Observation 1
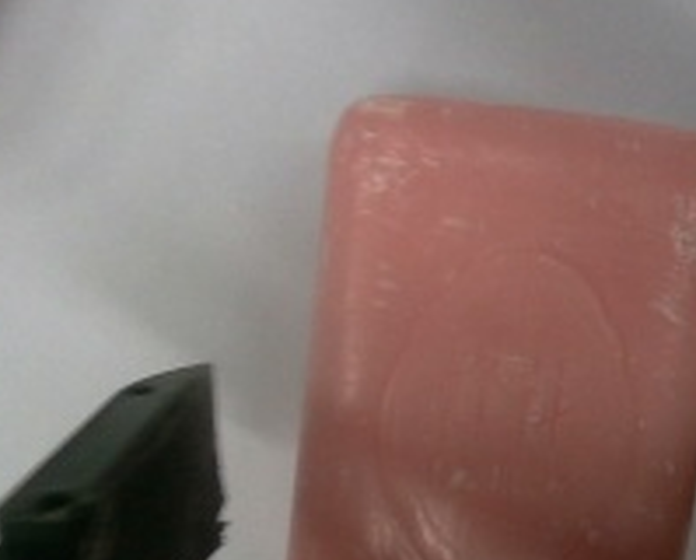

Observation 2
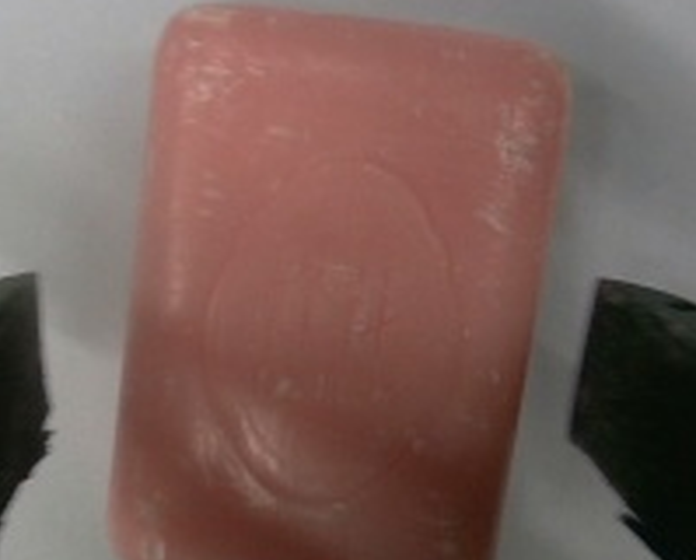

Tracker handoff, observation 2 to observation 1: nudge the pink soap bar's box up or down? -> Down.
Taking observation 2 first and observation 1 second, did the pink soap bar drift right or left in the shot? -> Right.
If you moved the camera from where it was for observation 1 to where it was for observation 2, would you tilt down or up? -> Down.
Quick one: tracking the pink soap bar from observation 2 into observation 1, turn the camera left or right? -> Right.
